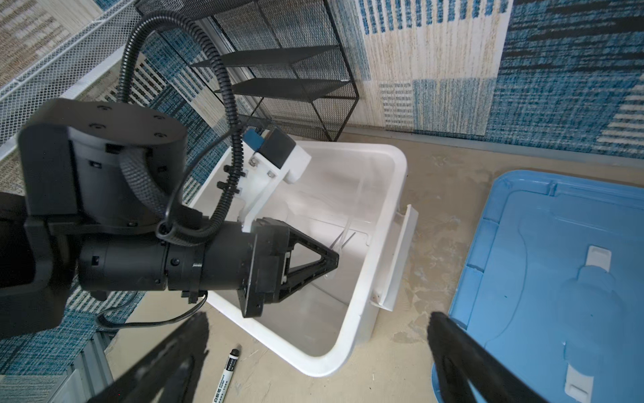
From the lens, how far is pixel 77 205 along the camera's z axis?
0.125 metres

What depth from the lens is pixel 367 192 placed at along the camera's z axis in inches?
13.76

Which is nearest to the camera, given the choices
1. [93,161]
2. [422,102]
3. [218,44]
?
[93,161]

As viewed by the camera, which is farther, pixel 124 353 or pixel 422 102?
pixel 124 353

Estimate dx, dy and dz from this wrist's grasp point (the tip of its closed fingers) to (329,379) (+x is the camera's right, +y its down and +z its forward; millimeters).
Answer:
(16, 195, 234)

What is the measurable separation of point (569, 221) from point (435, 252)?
16.9 centimetres

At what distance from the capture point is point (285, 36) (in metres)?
0.500

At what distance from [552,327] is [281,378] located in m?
0.364

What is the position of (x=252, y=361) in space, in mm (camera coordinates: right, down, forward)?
(-113, 260, 386)

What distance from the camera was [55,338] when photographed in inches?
20.71

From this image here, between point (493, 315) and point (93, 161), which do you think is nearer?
point (93, 161)

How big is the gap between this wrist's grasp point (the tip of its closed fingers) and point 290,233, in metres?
0.114

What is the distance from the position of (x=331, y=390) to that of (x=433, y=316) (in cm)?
31.2

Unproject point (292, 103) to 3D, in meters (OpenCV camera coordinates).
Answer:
(-0.070, -0.245, 0.624)

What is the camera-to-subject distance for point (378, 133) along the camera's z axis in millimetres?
546

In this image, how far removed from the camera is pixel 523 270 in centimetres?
29.5

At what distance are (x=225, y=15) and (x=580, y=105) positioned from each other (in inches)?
27.15

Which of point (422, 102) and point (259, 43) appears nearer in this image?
point (422, 102)

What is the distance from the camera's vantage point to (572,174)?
0.334 m

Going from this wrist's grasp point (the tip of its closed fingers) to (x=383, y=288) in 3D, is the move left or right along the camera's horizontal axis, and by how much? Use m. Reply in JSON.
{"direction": "right", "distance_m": 0.058}

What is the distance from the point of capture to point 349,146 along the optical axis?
0.994ft

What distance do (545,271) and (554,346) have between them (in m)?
0.080

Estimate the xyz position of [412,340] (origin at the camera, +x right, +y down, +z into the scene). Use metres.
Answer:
(0.129, 0.183, 0.312)

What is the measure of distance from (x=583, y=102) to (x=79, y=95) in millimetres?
873

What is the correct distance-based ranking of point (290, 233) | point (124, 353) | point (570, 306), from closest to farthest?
1. point (290, 233)
2. point (570, 306)
3. point (124, 353)

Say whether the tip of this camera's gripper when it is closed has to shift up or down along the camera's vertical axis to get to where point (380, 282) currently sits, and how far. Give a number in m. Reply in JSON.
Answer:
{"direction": "down", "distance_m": 0.020}

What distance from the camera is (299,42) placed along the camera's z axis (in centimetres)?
49.1
